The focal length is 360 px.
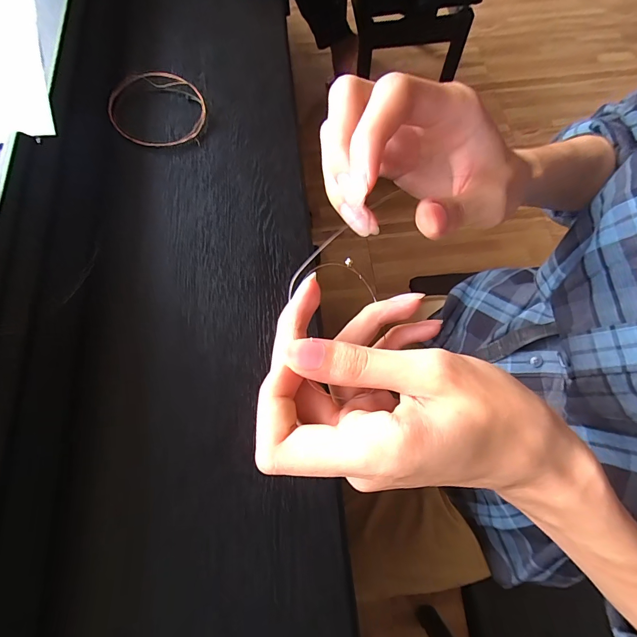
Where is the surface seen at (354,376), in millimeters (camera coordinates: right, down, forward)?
(15, 24, 151)

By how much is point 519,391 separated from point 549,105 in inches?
63.45

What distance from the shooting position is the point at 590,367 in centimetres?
24.6

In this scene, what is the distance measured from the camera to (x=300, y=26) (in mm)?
1531

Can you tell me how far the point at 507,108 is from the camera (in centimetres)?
133.4

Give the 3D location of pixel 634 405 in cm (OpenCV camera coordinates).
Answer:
(20.2, 5.6, 23.2)

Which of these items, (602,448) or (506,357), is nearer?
(602,448)

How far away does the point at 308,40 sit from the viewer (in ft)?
5.044

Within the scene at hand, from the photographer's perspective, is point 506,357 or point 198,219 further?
point 506,357

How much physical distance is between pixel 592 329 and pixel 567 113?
1.465 m

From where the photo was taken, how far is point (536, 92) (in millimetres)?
1358

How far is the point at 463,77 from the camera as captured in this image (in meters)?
1.397

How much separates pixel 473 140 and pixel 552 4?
6.760ft

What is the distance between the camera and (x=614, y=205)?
241 millimetres

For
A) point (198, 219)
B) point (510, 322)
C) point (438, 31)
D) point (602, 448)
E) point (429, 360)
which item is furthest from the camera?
point (438, 31)

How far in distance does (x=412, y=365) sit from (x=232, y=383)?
7.29 inches

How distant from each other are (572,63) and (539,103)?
27.0 cm

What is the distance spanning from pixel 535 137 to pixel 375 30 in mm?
685

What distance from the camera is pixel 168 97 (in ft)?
1.290

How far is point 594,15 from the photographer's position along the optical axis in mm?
1498

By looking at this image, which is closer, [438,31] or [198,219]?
[198,219]

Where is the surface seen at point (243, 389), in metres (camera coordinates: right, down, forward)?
(-0.061, 0.058, 0.294)

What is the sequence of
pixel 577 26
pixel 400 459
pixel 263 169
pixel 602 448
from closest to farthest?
pixel 400 459 < pixel 602 448 < pixel 263 169 < pixel 577 26
